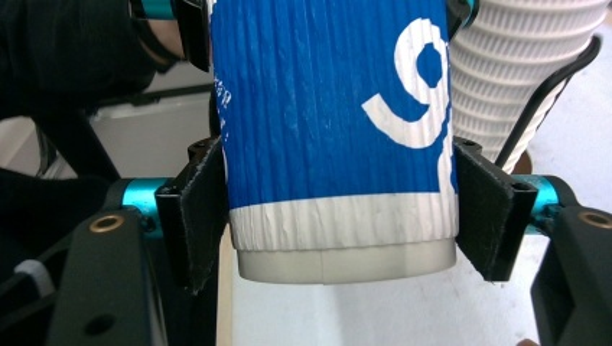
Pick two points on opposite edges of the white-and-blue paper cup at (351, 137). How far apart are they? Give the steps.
Actual span ≈ 5.9 cm
Edges: (224, 145), (450, 131)
Apparent span = √((450 − 224)² + (145 − 131)²) = 226 px
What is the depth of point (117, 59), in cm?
26.2
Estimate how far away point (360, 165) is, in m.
0.073
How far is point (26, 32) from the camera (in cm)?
26.1
